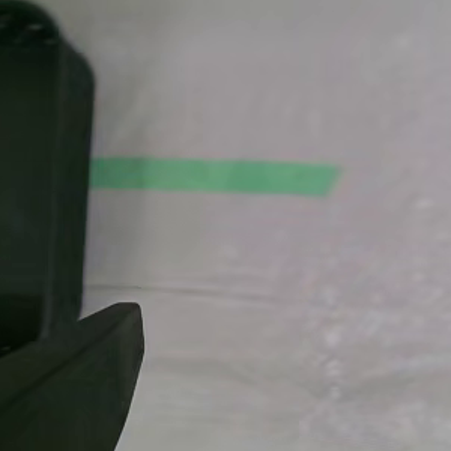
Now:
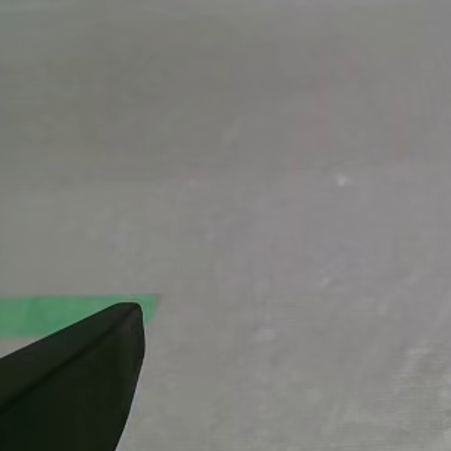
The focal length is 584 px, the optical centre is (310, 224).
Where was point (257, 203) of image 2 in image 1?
[423, 99]
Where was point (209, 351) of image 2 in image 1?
[379, 212]
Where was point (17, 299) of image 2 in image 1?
[225, 162]
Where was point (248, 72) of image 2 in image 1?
out of view
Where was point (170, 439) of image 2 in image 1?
[345, 277]
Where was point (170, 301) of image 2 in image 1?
[349, 172]
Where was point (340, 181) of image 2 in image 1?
out of view
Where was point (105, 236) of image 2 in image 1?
[298, 117]
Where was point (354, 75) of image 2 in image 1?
out of view
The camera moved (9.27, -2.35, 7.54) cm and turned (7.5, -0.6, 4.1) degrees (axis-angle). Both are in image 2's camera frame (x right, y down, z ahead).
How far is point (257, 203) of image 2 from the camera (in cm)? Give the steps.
Same point in image 1: (423, 99)
Lens distortion: small
Without the rotation = (423, 99) rotated by (-7.5, 0.6, -4.1) degrees = (421, 169)
Disparity in x = 421 - 257 = 164 px
Pixels from centre = 421 - 310 = 111 px
Depth = (focal length * move right - pixels from centre * move ahead) / disparity = (584 * 9.27 - 111 * 7.54) / 164 = (5413.68 - 836.94) / 164 = 4576.74 / 164 = 27.9 cm
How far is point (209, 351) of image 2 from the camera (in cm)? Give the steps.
Same point in image 1: (379, 212)
Lens distortion: small
Without the rotation = (379, 212) rotated by (-7.5, 0.6, -4.1) degrees = (387, 284)
Disparity in x = 387 - 209 = 178 px
Pixels from centre = 387 - 310 = 77 px
Depth = (focal length * move right - pixels from centre * move ahead) / disparity = (584 * 9.27 - 77 * 7.54) / 178 = (5413.68 - 580.58) / 178 = 4833.1 / 178 = 27.2 cm
